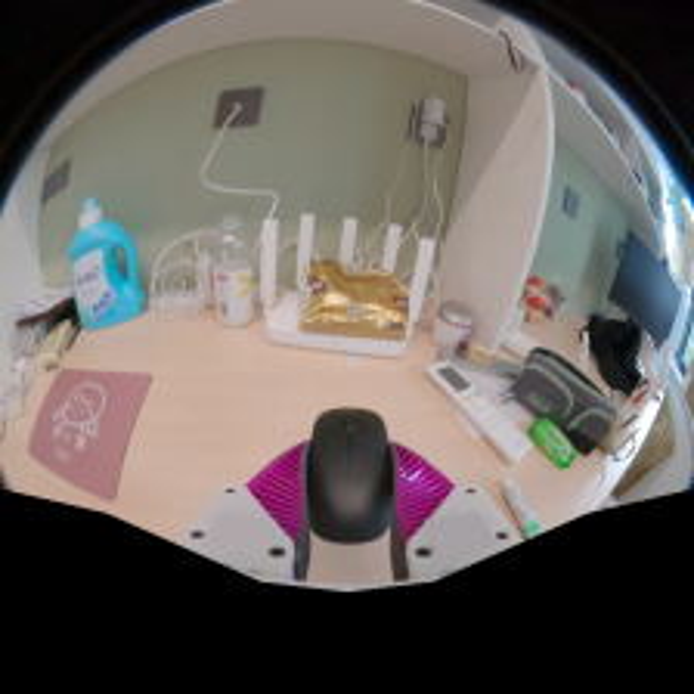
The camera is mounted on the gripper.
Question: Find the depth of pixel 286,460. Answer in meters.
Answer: 0.123

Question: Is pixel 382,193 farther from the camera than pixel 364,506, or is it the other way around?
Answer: pixel 382,193

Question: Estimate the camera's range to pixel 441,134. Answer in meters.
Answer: 0.392

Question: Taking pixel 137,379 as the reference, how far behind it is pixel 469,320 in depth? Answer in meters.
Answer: 0.125

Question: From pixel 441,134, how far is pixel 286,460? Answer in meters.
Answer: 0.593

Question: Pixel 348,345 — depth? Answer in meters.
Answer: 0.409

